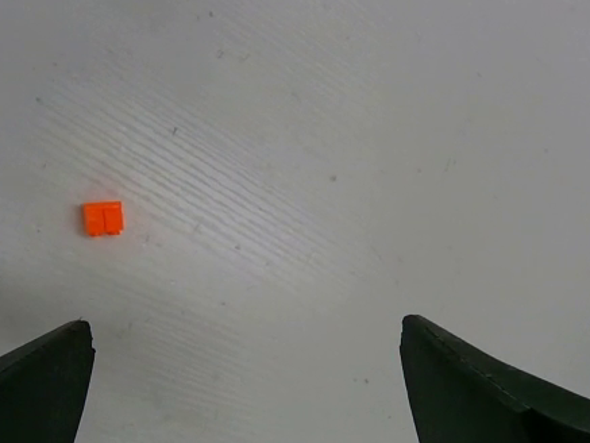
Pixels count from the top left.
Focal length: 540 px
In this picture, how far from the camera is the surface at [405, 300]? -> About 307 mm from the camera.
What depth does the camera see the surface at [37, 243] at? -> Approximately 225 mm.
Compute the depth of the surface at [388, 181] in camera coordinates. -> Maybe 302 mm.
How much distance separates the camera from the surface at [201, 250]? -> 257 mm.
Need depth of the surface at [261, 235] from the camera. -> That's 270 mm.
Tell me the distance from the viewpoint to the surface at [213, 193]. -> 259 mm from the camera.
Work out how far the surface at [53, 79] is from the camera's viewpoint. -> It's roughly 229 mm from the lens.
